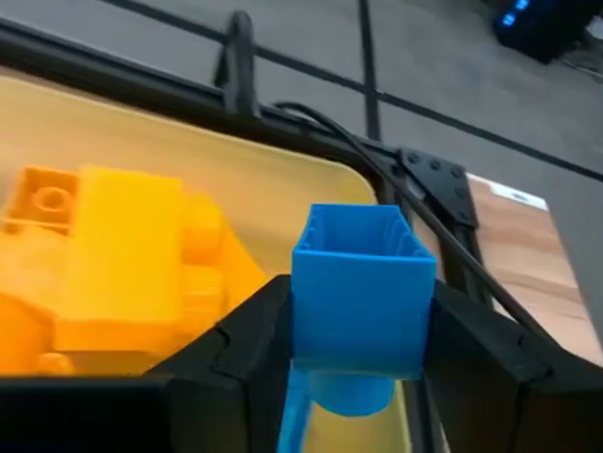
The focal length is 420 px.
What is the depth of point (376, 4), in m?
2.558
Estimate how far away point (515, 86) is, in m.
2.722
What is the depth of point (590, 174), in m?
2.464
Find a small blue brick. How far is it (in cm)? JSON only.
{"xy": [362, 292], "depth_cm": 9.1}
